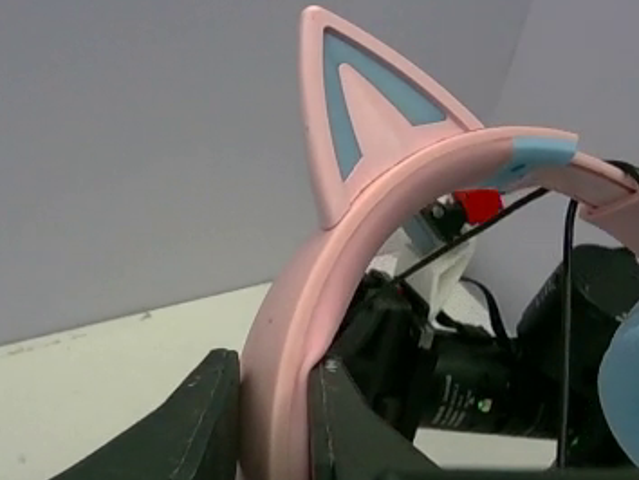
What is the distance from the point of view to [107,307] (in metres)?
0.828

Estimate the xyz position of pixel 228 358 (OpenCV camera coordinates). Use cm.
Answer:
(-1.8, 2.4, 13.9)

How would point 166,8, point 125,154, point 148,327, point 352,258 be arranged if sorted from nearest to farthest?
point 352,258
point 166,8
point 125,154
point 148,327

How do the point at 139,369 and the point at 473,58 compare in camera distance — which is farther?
the point at 473,58

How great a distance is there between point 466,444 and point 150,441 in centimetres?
75.2

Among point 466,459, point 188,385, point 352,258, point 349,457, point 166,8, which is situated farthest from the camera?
point 466,459

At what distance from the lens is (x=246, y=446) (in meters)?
0.130

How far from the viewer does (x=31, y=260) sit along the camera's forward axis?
28.94 inches

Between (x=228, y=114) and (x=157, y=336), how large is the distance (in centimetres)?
27.8

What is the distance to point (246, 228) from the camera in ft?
2.860

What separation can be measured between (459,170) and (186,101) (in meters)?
0.599

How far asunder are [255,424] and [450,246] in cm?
23.6

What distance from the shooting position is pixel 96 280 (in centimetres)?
79.5

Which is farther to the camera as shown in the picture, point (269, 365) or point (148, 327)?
point (148, 327)

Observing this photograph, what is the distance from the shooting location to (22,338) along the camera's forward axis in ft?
2.587

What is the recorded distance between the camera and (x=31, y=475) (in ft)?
2.163

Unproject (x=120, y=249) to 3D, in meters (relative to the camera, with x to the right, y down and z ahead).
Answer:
(-0.225, 0.012, 0.789)

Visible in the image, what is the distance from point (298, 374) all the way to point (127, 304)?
751 millimetres

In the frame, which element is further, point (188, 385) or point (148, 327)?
point (148, 327)

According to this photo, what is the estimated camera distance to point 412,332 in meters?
0.347

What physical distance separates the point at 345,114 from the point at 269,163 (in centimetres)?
68.1

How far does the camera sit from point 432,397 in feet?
1.173

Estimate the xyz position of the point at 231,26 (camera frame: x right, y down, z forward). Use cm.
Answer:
(-8.6, -20.7, 70.0)
